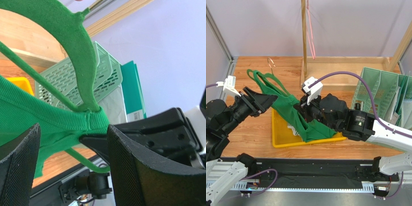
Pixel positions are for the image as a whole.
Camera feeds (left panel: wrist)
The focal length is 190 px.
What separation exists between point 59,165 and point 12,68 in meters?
0.377

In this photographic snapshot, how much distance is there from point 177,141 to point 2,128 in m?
0.183

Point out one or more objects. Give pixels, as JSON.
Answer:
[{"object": "hanger", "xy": [77, 39]}]

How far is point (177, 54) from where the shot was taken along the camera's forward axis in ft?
2.715

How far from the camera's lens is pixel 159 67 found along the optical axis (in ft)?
2.809

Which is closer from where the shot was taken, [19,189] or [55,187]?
[19,189]

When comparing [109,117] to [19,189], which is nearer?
[19,189]

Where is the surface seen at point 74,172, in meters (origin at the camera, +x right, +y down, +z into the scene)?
(-0.110, 0.266, 0.702)

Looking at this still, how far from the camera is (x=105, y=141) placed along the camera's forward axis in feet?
0.709

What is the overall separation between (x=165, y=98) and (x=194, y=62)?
0.578 ft

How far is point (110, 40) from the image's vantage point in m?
0.953

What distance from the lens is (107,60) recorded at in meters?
0.623

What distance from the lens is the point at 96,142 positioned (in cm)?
21.8

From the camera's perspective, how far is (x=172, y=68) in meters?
0.835

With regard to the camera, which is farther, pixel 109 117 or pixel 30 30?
pixel 30 30

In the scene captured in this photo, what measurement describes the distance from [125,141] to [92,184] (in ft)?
1.859

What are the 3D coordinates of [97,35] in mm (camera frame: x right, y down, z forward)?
(-31, -352, 980)

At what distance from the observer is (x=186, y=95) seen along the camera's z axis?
2.676 feet
